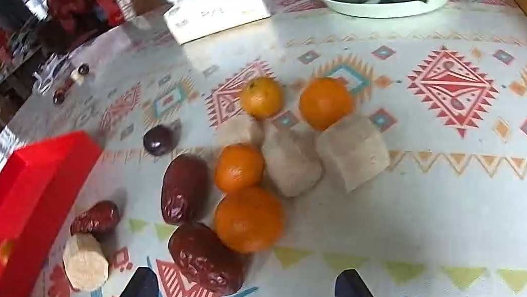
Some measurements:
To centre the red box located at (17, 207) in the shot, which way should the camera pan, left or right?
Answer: left
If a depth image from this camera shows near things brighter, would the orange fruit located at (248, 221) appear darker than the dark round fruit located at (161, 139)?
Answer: no
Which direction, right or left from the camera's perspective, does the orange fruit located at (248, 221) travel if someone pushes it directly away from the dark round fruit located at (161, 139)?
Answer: right
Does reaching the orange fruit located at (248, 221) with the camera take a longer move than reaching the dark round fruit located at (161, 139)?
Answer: no
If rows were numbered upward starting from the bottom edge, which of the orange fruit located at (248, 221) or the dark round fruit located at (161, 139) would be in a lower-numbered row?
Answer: the orange fruit
